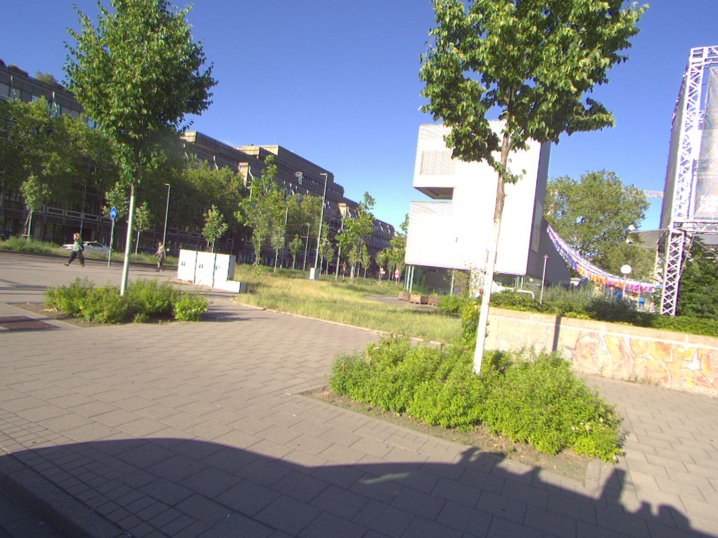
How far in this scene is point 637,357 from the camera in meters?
7.59

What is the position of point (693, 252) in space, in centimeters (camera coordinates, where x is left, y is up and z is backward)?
(-1079, 52, -1417)

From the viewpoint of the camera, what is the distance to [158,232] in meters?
79.0

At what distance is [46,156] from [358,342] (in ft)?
181

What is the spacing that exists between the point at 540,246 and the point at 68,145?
54.0 meters

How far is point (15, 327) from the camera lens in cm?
664

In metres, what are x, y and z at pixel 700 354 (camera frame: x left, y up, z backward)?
(-5.60, -1.35, -7.16)

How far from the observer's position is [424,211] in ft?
116

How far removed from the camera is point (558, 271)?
154 ft

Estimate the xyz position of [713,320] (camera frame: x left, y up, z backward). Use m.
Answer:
(-9.46, -1.33, -11.68)

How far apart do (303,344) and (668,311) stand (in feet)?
37.0

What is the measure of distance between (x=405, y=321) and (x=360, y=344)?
4839 mm

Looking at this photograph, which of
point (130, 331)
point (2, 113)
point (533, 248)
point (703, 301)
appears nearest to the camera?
point (130, 331)

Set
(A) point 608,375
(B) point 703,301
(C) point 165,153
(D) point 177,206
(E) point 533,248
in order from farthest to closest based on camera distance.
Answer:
1. (D) point 177,206
2. (E) point 533,248
3. (B) point 703,301
4. (C) point 165,153
5. (A) point 608,375

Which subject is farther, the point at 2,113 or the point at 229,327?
the point at 2,113

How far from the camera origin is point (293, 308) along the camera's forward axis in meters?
12.2

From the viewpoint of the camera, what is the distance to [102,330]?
703 cm

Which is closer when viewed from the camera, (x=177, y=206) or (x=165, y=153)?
(x=165, y=153)

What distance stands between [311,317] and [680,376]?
779cm

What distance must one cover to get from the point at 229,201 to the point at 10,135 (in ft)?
113

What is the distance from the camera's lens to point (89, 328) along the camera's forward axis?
23.4 feet

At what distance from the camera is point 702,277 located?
44.7 feet

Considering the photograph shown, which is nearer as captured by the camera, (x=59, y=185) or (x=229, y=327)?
(x=229, y=327)
